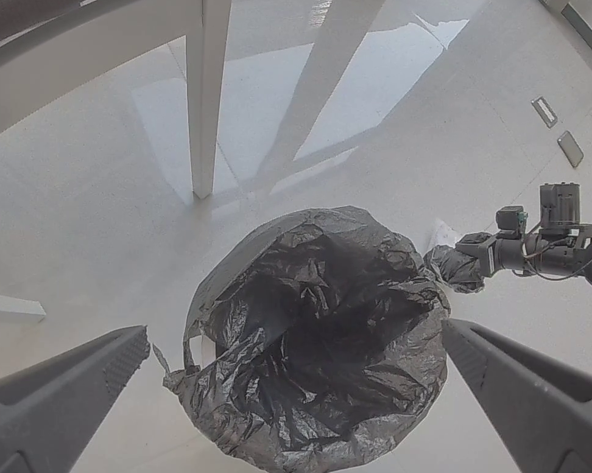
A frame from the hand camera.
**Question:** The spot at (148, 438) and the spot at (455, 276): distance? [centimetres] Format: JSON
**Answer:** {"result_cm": 52.9}

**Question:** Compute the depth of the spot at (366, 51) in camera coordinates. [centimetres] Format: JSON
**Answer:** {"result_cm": 71.3}

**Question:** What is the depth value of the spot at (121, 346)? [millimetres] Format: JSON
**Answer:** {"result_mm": 87}

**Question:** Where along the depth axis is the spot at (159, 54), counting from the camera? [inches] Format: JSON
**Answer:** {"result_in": 21.7}

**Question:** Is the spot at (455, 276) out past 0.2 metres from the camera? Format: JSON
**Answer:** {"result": true}

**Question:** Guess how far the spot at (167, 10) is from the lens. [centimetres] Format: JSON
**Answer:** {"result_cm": 15.1}

